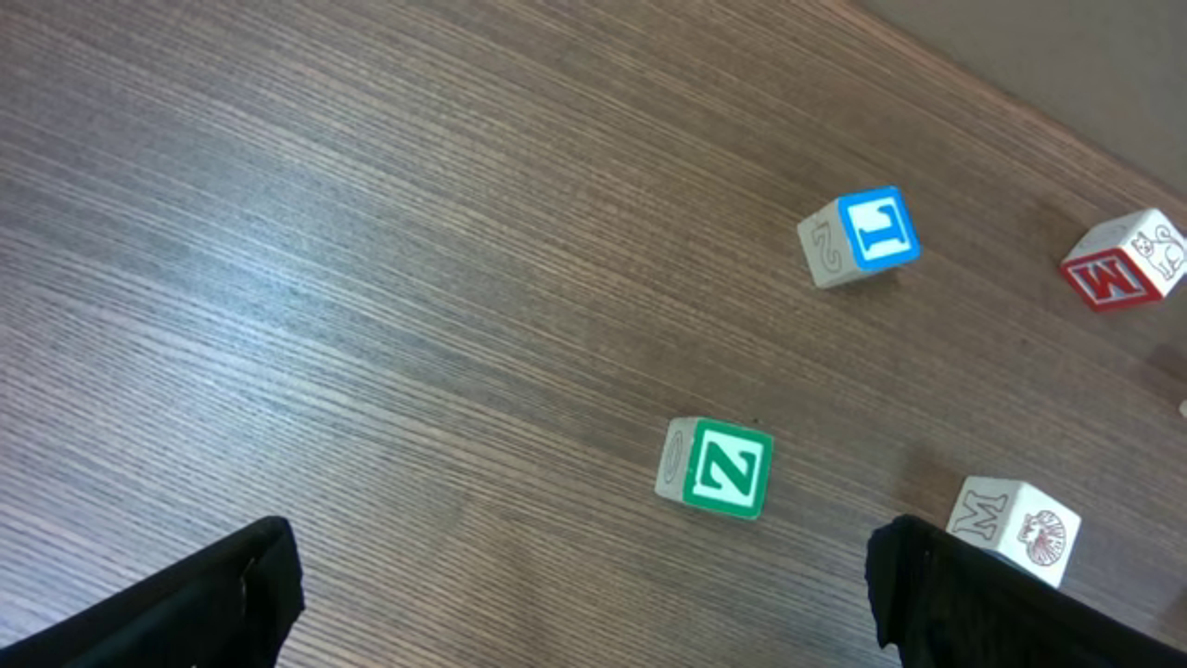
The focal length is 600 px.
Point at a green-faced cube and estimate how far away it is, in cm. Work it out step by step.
Pixel: (714, 462)
Opposite edges: (662, 452), (767, 479)
Span in the image = sqrt((767 - 662)^2 + (479 - 452)^2) = 108 px
Physical span: about 3.9 cm
Depth = focal length * physical span / span in the image = 600 * 3.9 / 108 = 21.7 cm
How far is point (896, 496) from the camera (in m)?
0.254
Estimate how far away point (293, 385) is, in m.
0.217
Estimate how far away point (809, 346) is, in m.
0.259
